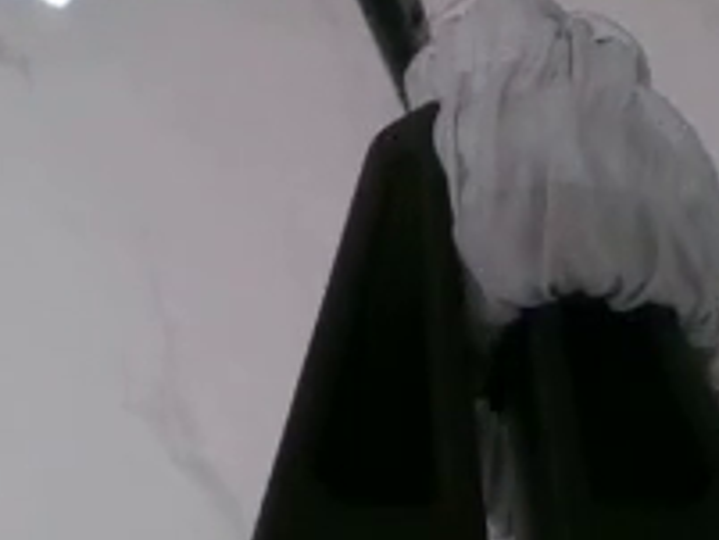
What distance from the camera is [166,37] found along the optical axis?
1553 mm

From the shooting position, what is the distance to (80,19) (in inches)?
63.34

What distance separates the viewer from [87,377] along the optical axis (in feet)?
4.47

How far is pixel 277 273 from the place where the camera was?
1360 millimetres

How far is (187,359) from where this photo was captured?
1.34 m

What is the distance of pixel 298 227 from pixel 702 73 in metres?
0.50

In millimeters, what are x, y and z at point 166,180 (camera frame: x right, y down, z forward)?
(-240, -113, 1458)

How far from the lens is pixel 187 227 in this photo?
1.42 metres

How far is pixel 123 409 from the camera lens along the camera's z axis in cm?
133.4

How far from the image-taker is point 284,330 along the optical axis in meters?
1.32

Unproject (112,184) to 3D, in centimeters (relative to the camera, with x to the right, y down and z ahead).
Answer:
(-31.1, -11.0, 147.6)

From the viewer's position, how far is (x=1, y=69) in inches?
63.24

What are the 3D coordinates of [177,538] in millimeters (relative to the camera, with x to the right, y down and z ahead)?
(-190, 280, 1248)
